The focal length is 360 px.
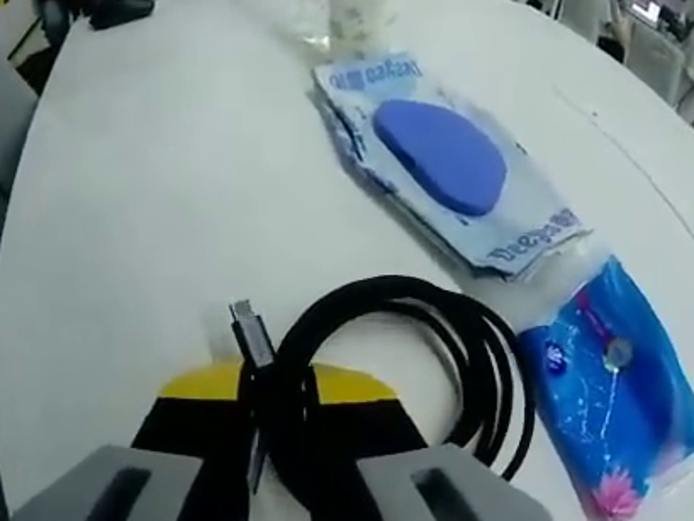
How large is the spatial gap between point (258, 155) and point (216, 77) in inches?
4.75

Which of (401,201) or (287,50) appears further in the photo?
(287,50)

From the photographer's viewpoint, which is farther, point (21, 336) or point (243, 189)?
point (243, 189)

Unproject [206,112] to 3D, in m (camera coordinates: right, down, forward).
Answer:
(-0.102, -0.108, 0.232)

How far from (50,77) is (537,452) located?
1.669 ft

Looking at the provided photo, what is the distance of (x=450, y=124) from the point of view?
0.789 ft

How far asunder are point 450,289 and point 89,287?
7.09 inches

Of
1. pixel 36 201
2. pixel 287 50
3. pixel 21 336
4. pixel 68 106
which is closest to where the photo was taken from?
pixel 21 336

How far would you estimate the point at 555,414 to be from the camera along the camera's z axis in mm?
140

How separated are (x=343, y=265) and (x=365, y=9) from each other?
214 mm

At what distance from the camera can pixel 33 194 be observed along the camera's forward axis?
6.46 inches

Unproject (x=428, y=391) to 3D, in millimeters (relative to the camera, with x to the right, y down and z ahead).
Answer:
(37, 57, 146)

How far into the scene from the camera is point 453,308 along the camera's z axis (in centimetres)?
15.9

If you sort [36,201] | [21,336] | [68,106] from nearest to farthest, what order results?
1. [21,336]
2. [36,201]
3. [68,106]

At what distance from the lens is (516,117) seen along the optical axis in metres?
0.298

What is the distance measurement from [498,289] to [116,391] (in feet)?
0.617

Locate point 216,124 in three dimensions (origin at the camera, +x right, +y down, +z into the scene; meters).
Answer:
(-0.090, -0.095, 0.226)

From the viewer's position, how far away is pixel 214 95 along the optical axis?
9.77 inches

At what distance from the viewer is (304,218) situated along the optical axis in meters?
0.189

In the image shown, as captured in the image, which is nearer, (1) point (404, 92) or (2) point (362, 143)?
(2) point (362, 143)

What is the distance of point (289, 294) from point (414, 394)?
0.072m

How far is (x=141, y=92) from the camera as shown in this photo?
0.794 feet

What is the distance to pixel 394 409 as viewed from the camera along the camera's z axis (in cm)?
8.7
